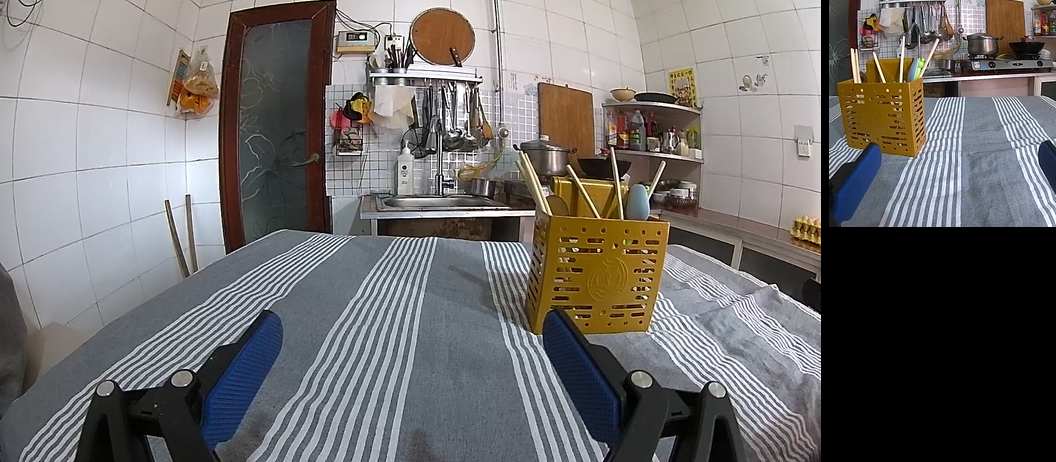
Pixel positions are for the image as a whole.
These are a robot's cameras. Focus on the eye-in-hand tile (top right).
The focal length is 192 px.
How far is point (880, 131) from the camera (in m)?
0.309
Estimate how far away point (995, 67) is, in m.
1.320
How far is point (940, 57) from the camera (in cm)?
167.4
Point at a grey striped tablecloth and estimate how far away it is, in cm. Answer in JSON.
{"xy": [983, 162], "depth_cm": 27.9}
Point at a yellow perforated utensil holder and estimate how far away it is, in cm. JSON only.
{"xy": [885, 115], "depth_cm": 30.2}
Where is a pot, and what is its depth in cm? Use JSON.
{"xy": [983, 44], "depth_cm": 139.8}
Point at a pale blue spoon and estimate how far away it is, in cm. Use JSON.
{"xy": [914, 69], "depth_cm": 33.8}
